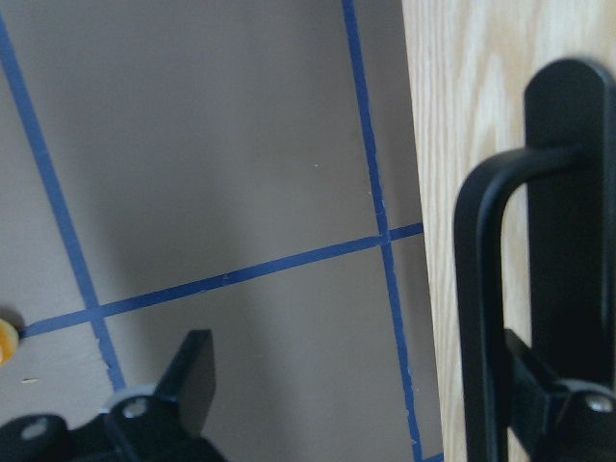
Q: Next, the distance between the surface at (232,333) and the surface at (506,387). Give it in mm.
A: approx 280 millimetres
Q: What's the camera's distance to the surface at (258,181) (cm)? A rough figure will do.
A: 36 centimetres or so.
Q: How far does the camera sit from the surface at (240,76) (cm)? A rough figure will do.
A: Roughly 34 centimetres.
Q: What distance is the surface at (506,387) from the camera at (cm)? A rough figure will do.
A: Roughly 13 centimetres from the viewpoint.
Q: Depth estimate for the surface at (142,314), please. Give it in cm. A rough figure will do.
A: Maybe 35 centimetres.
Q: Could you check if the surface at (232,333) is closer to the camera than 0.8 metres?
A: yes
